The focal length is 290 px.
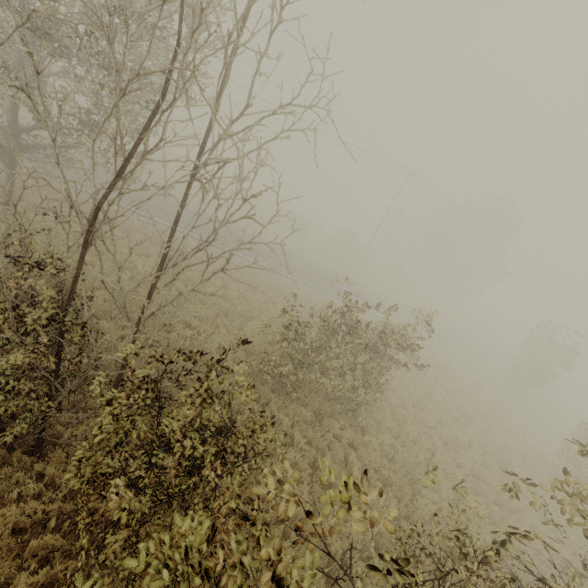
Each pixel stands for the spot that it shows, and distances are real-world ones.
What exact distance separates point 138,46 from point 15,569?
14.6 metres

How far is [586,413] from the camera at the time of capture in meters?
27.7

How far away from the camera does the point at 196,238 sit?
19344 mm

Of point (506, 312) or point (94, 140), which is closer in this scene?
point (94, 140)

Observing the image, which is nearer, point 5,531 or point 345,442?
point 5,531

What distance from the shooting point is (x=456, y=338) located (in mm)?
28203

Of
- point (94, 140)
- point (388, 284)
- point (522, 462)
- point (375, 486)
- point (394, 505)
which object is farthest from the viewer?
point (388, 284)

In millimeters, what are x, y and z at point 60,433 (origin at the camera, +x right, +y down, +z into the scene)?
(-5005, 2979, 6293)

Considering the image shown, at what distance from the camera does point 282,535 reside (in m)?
6.37

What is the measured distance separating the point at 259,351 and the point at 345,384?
378 cm

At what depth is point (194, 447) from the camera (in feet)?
12.5

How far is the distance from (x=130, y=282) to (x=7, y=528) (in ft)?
28.2

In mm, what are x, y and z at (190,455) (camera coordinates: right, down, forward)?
(-1316, 2052, 3742)

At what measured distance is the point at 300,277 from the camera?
2230cm

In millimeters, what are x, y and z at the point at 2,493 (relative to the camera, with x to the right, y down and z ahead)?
(-5166, 3539, 5207)

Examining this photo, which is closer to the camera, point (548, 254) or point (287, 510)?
point (287, 510)

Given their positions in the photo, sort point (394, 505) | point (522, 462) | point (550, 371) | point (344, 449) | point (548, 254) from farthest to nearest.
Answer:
point (548, 254) → point (550, 371) → point (522, 462) → point (344, 449) → point (394, 505)

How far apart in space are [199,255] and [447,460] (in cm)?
1537

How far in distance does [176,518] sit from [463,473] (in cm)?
1211
